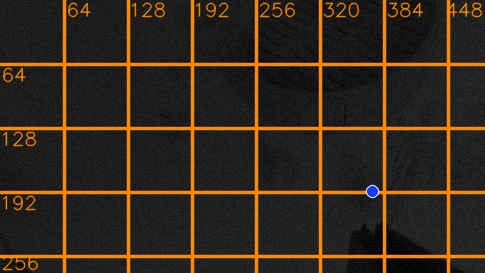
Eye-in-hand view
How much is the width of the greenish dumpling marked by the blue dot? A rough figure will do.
30 mm.
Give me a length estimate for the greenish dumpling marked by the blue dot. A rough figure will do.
47 mm.
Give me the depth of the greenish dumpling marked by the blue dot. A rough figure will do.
365 mm.
